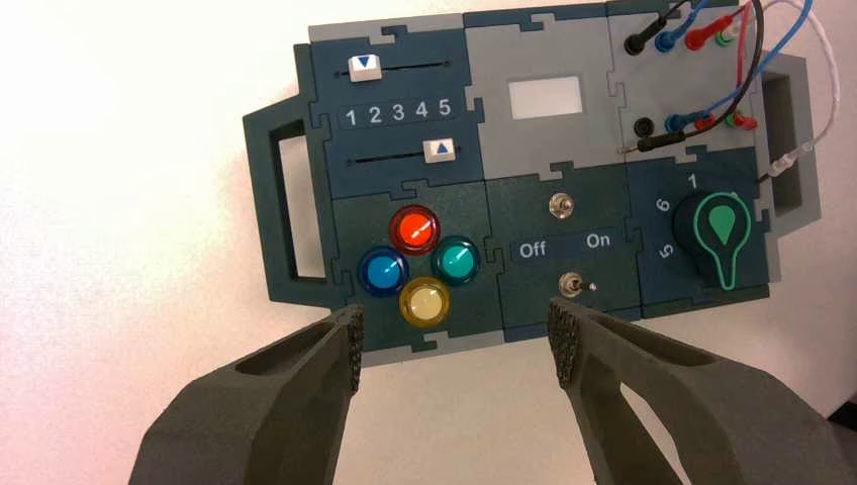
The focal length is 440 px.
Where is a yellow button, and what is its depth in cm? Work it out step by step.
Pixel: (425, 302)
Endpoints: (399, 302), (450, 302)
Size in the image = 450 - 399 = 51 px
Real size ~ 3.1 cm
Depth = focal length * real size / size in the image = 440 * 3.1 / 51 = 26.7 cm
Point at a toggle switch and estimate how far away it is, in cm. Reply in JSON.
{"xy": [572, 286], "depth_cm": 29.4}
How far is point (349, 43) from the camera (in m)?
0.270
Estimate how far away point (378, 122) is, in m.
0.275
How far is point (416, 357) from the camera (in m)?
0.284
